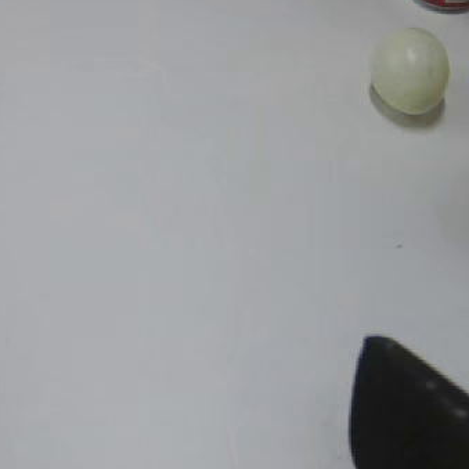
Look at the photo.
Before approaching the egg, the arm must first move 15.8cm to the right and 0.6cm up.
